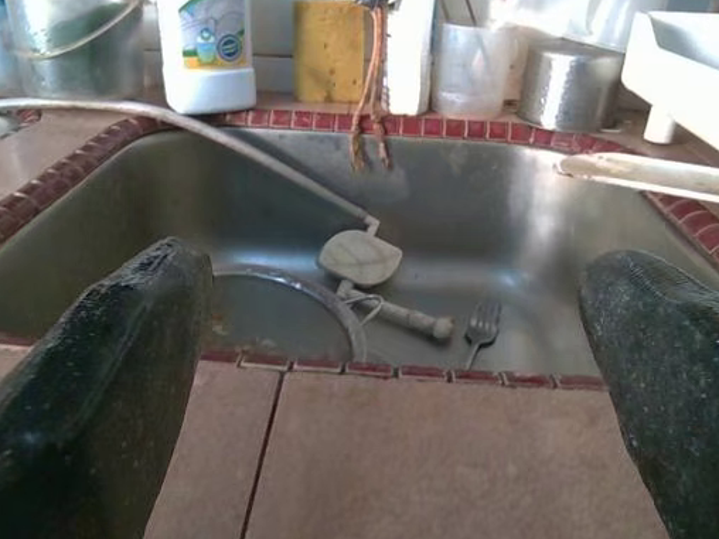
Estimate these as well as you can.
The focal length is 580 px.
Pixel (x=350, y=212) appears at a camera distance of 0.512 meters.
Measured from the camera, the fork located at (x=480, y=321) is 0.495 meters away.
From the lens, pixel (x=191, y=173) is about 0.487 meters away.
Of pixel (x=196, y=163) and pixel (x=415, y=385), the one sitting further away is pixel (x=196, y=163).
Pixel (x=498, y=203) has a depth from the camera of 0.505 meters.
Pixel (x=412, y=381) lies at roughly 0.199 meters from the camera.
The distance from pixel (x=191, y=173) to the fork located at (x=480, y=321) is 0.279 meters.
Pixel (x=411, y=23) appears at a camera distance of 0.454 meters.
